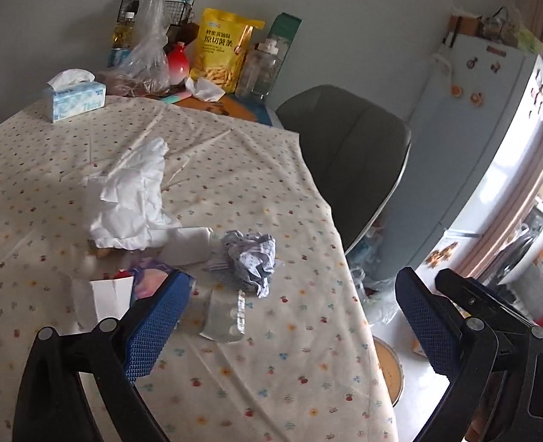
Is point (220,178) farther from the camera than point (149,187)? Write 1 for yes and 0 for no.
1
How far away does point (153,146) sit from the point where this was shot? In cm, please.
I'd estimate 21.5 cm.
Distance of point (413,305) from the lens? In cm, please.
It's about 8.9 cm away.
Camera-to-point (398,264) range? In cm, please.
Point (398,264) sits about 114.7 cm away.
How much farther from the camera is point (358,103) than point (252,408)? In cm, please.
Roughly 62.2 cm farther from the camera.
From point (153,146), how far is point (149,187)? In cm, please.
Around 3.8 cm, point to point.
Any idea how far point (398,264) is from point (220,178)? In cm, please.
I'd say 106.3 cm.
Distance, point (358,103) to point (413,305)? In cm, please.
It's about 85.6 cm.
